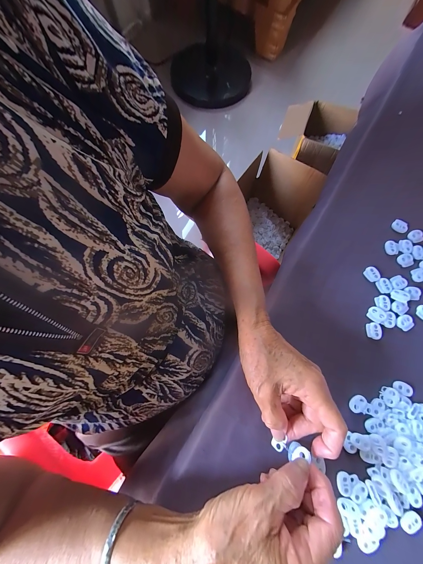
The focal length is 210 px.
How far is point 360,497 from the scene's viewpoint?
23.5 cm

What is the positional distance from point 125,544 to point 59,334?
0.188 metres

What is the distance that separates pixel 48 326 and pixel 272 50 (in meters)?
1.775

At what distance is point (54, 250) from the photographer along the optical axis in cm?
13.4

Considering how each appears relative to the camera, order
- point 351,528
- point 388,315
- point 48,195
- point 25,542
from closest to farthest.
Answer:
point 48,195, point 25,542, point 351,528, point 388,315

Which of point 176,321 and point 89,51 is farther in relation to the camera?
point 176,321

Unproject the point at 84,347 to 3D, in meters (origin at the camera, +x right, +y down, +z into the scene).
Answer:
(-0.107, 0.055, 0.175)

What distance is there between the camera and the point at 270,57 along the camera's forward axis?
3.954 feet

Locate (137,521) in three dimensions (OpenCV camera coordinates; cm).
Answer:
(-6.8, 21.9, 19.1)

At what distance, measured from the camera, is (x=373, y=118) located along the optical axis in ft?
1.381

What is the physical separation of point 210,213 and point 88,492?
355 mm

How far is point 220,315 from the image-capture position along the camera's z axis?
328 mm

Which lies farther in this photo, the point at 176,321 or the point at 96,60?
the point at 176,321

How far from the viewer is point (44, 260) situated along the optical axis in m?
0.134

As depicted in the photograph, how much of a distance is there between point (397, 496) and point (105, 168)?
1.446 feet

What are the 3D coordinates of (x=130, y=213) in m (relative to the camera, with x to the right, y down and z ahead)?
(-0.069, -0.058, 0.179)

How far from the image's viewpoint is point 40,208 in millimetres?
126

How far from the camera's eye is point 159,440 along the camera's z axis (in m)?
0.305

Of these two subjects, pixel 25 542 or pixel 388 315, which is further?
pixel 388 315

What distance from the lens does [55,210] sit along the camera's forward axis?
0.430 feet

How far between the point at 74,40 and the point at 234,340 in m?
0.354

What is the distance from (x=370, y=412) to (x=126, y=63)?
1.401 feet

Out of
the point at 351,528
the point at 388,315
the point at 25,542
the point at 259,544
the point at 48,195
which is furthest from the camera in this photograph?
the point at 388,315
